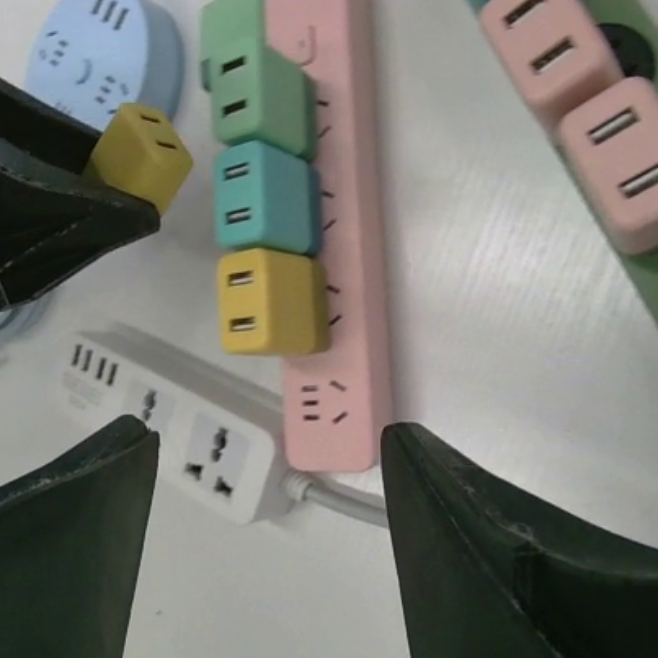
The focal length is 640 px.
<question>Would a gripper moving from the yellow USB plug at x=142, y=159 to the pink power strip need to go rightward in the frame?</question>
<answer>Yes</answer>
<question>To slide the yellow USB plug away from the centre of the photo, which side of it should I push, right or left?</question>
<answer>Right</answer>
